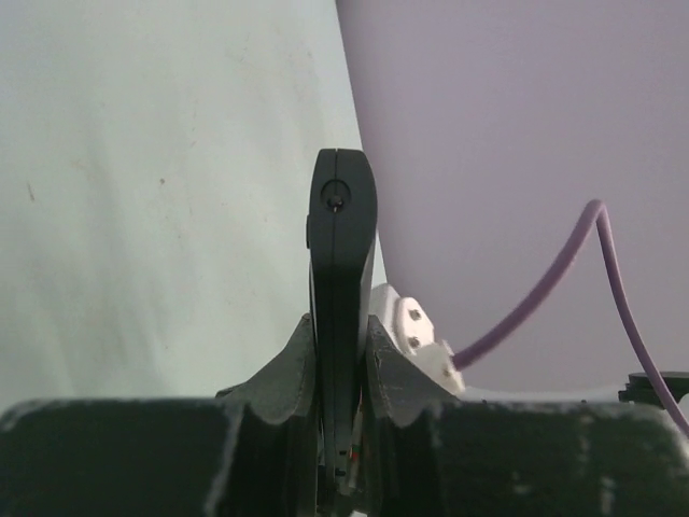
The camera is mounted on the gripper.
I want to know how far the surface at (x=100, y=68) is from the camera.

About 30.6 centimeters from the camera.

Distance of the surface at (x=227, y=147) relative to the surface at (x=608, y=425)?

Estimated: 44.4 centimeters.

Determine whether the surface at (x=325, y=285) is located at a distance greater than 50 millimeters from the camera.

yes

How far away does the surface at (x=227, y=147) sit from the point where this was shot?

Somewhere near 43.2 centimeters.

